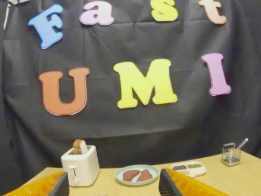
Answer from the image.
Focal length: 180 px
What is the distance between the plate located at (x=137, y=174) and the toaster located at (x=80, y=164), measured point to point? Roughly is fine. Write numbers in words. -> twenty-six centimetres
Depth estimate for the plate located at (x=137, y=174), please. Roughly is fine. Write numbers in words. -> seventy-five centimetres
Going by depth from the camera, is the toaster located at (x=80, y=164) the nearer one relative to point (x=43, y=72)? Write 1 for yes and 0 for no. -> 1
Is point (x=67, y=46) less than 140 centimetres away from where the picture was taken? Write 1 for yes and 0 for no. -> 1
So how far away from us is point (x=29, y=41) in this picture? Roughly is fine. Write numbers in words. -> one hundred ten centimetres
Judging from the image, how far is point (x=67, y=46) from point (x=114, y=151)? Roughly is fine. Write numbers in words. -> eighty-one centimetres
